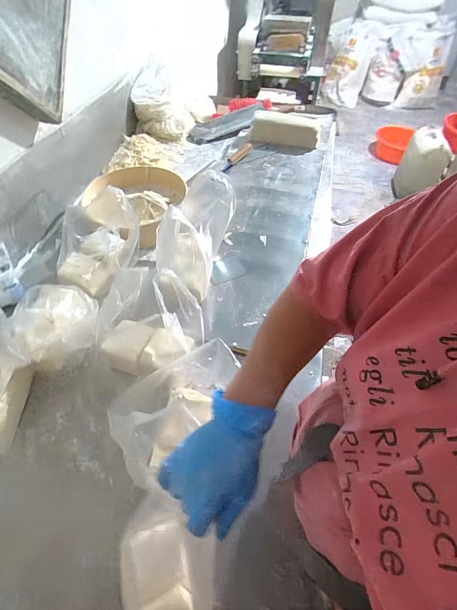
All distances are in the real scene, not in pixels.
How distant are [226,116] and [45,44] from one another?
805mm

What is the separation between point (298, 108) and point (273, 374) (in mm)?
1536

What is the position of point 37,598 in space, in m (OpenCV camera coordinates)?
(-0.265, 0.405, 0.438)

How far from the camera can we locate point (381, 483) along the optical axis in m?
0.241

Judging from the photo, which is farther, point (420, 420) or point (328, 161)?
point (328, 161)

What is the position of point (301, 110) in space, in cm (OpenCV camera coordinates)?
(34.5, -92.3, 150.2)

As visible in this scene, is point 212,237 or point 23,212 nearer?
point 212,237

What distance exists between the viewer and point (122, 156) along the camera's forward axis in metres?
1.210

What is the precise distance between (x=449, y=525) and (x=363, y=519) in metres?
0.059

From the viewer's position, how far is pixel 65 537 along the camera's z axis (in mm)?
484

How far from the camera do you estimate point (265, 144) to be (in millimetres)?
1247

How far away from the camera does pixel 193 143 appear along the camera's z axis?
1339 millimetres

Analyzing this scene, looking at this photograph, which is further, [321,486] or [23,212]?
[23,212]

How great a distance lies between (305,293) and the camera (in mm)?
365

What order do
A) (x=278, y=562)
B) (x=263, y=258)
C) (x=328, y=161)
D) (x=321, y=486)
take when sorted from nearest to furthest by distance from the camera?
(x=321, y=486) < (x=278, y=562) < (x=263, y=258) < (x=328, y=161)

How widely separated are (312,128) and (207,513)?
4.261 feet

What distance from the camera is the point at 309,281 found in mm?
363

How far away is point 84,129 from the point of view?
119.0 cm

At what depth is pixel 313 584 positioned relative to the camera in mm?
449

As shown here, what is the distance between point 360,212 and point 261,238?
6.577 ft

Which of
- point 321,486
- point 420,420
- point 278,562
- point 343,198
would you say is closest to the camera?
point 420,420

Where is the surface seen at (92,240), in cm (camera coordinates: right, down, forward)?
(-33.9, -16.1, 78.9)

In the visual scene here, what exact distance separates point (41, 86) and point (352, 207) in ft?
7.668
